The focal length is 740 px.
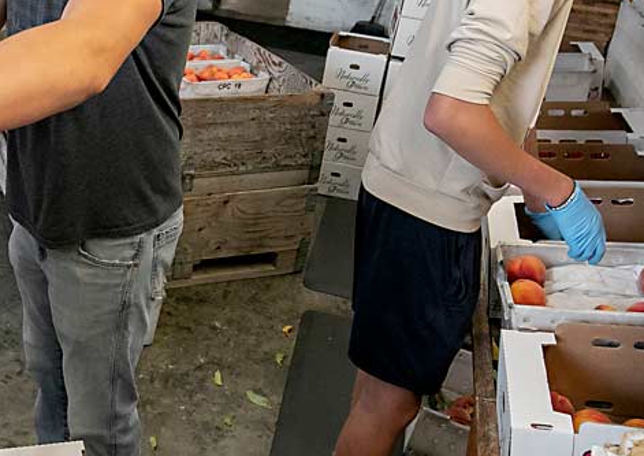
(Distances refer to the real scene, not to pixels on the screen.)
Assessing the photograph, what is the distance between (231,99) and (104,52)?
2037 mm

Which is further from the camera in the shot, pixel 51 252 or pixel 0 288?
pixel 0 288

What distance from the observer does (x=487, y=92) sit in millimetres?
1459

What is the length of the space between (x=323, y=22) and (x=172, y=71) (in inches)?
236

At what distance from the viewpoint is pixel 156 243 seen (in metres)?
1.66

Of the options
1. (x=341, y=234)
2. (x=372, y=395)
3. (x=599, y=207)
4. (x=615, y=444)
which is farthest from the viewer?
(x=341, y=234)

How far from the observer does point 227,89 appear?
3.16m

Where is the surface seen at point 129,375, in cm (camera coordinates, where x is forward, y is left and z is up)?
(173, 45, -33)

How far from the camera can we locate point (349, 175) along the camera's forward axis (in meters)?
4.32

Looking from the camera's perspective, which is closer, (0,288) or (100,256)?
(100,256)

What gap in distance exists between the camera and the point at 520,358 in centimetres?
156

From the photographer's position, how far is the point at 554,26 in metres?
1.55

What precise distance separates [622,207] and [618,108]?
1.08m

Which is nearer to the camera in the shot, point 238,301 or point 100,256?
point 100,256

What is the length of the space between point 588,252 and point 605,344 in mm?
248

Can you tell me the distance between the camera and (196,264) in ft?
11.3

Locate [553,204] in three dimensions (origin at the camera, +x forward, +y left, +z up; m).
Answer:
(1.70, -0.51, 0.06)

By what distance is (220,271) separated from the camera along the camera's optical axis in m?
3.42

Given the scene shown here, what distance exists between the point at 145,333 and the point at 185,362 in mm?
1267

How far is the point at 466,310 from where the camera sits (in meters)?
1.79

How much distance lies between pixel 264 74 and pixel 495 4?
2185 millimetres

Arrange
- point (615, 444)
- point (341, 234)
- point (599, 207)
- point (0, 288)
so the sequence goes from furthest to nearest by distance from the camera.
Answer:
point (341, 234) → point (0, 288) → point (599, 207) → point (615, 444)

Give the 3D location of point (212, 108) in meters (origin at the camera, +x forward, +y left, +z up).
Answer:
(3.01, 0.46, 0.49)
